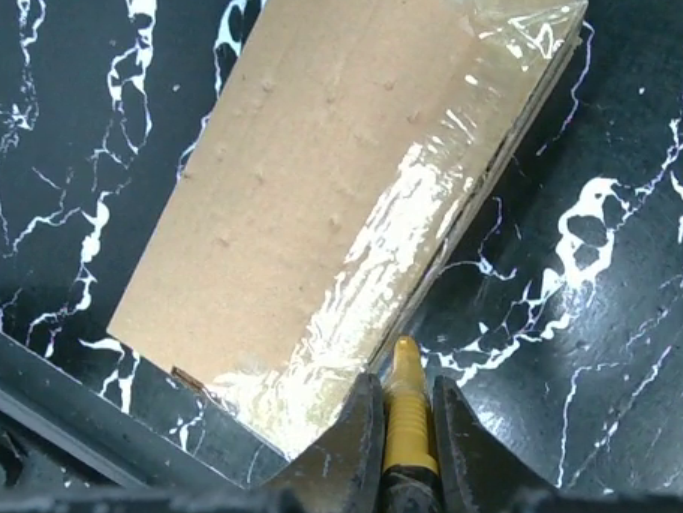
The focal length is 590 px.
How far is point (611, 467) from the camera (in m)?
0.246
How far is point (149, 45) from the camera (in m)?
0.252
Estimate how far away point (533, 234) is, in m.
0.237
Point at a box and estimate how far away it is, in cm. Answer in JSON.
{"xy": [393, 74], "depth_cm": 18.7}
